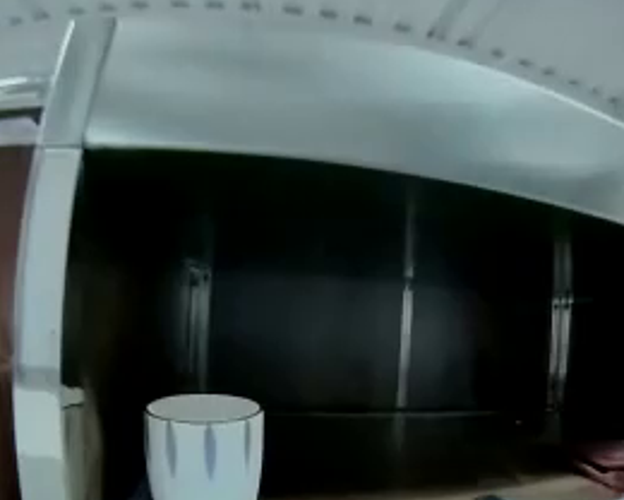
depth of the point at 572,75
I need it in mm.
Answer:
About 2514 millimeters from the camera.
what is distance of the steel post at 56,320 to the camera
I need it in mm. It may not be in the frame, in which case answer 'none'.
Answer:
I'd estimate 152 millimeters.
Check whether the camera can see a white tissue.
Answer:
No.
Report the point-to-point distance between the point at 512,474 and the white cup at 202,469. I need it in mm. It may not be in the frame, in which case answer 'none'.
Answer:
319 millimeters
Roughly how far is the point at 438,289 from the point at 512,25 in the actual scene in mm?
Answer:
~2512 millimeters
